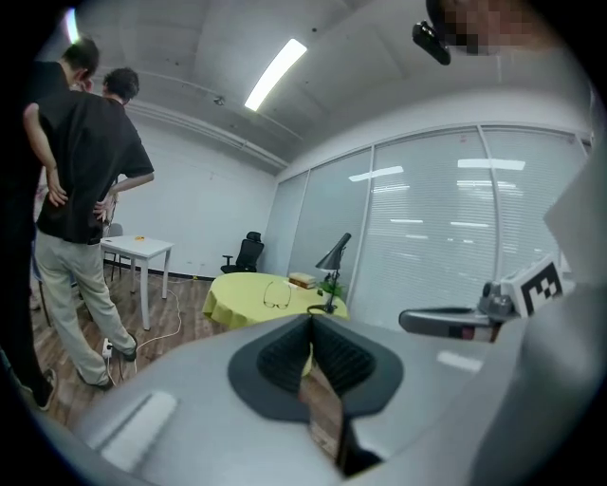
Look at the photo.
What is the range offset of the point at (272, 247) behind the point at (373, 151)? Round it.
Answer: approximately 4 feet
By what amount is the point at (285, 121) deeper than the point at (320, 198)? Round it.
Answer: approximately 2 feet
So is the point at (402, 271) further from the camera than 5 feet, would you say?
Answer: no
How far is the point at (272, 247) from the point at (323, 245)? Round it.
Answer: approximately 4 feet
